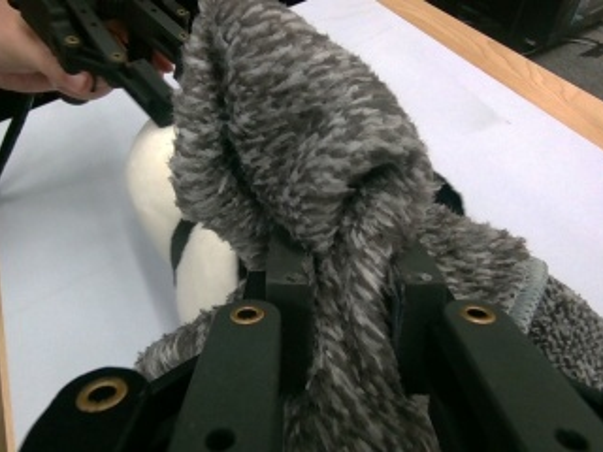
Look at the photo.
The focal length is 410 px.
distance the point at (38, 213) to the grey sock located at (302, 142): 394 millimetres
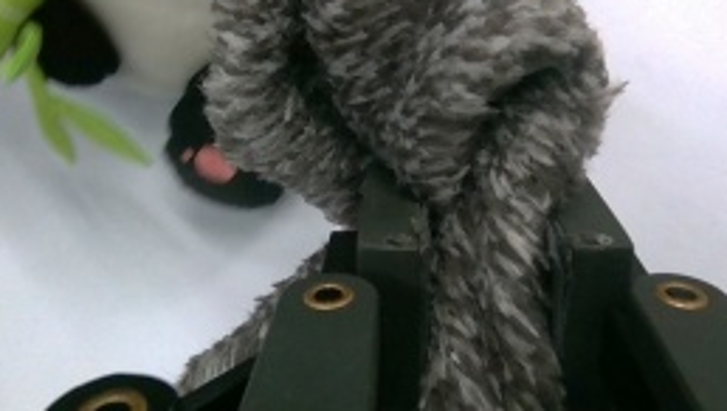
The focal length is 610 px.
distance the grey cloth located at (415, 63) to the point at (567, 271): 35 millimetres
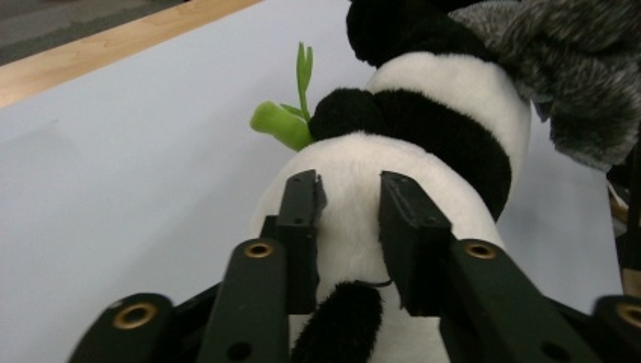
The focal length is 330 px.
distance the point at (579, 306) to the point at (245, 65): 379 millimetres
